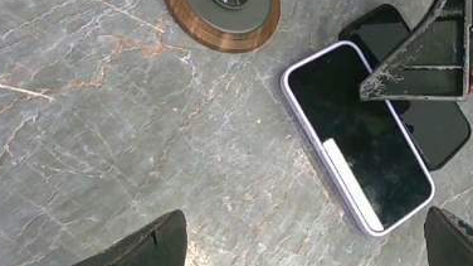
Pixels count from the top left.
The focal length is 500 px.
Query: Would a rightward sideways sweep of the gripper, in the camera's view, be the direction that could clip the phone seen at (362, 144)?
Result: Yes
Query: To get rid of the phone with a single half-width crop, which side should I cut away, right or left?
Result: Right
